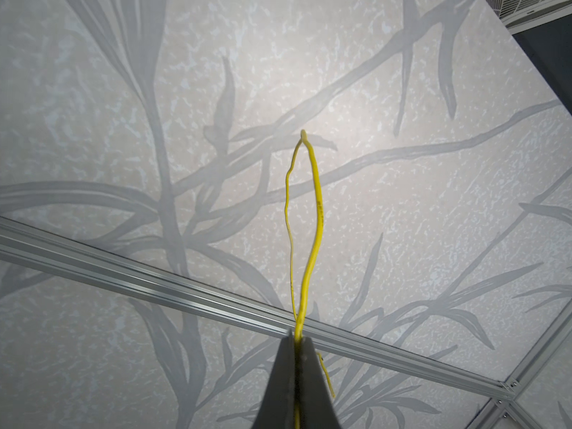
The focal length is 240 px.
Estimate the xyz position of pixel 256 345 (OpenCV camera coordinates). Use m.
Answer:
(-0.054, 0.230, 0.455)

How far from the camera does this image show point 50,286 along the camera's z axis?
34.5 cm

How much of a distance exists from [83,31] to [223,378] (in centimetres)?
52.1

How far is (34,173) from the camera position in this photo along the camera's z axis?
0.982ft

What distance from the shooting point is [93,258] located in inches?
12.46

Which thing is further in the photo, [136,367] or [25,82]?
[136,367]

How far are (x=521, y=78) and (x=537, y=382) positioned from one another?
2.454ft

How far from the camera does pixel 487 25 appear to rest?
1.132ft

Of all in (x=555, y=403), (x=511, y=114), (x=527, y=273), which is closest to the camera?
(x=511, y=114)

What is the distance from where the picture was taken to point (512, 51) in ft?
1.191

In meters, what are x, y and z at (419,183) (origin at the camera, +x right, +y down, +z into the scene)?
(0.236, -0.050, 0.412)

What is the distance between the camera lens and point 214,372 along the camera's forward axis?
455 mm

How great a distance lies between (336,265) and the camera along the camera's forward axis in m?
0.435

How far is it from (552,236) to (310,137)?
0.620 metres

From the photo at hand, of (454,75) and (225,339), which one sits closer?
(454,75)

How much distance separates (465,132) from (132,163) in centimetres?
51.3

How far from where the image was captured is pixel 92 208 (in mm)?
325
